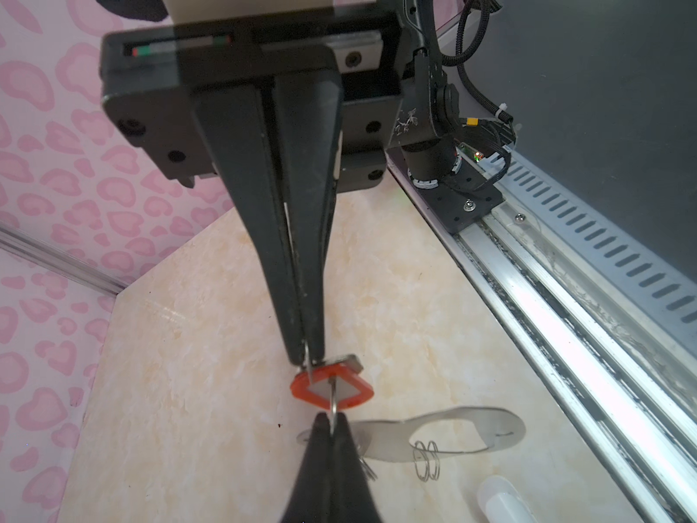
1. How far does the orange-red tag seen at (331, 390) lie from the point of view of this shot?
101 millimetres.
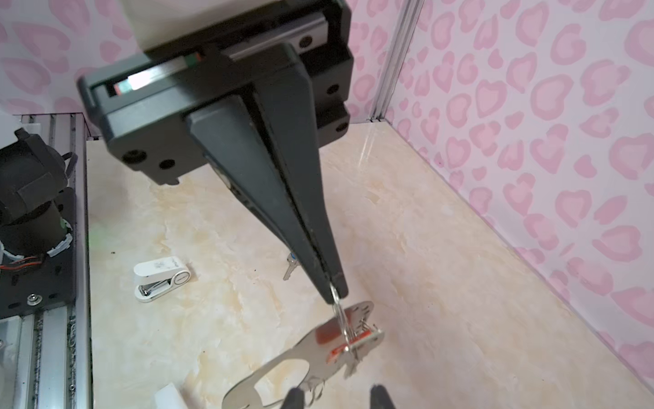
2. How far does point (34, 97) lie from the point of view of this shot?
592 millimetres.
